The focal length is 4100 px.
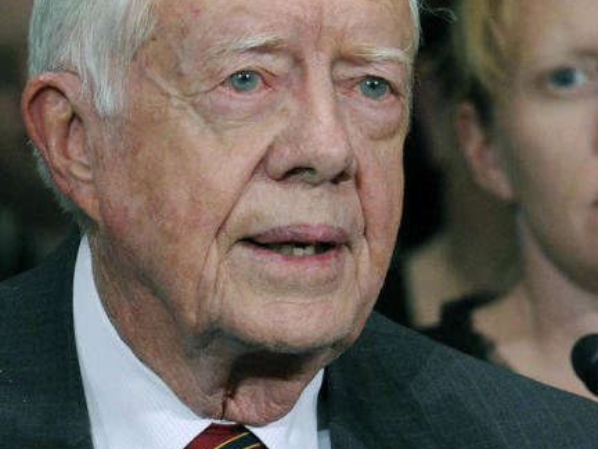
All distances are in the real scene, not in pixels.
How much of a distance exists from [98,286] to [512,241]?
194cm

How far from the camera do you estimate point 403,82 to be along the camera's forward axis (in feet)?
13.5

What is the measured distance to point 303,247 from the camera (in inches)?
155

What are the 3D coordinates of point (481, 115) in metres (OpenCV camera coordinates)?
(0.25, -0.15, 5.70)

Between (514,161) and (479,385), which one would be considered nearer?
(479,385)

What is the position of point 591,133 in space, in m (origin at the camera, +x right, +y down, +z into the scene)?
(0.39, -0.12, 5.42)

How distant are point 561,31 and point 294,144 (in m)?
1.63

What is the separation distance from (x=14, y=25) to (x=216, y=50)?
397 cm

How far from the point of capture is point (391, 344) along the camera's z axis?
4371 millimetres

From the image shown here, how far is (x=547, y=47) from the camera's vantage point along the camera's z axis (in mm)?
5488

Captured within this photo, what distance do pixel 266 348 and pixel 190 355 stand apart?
0.18m

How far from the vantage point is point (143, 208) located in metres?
4.01

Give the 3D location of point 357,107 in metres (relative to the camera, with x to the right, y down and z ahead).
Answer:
(0.06, -0.11, 4.00)

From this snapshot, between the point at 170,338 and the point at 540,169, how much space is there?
1.56 meters

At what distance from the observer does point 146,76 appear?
400cm

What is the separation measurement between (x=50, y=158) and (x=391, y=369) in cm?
42

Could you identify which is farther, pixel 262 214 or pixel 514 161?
pixel 514 161

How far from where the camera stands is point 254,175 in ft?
12.8

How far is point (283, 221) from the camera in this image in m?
3.87

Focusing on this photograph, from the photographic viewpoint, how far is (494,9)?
18.4ft
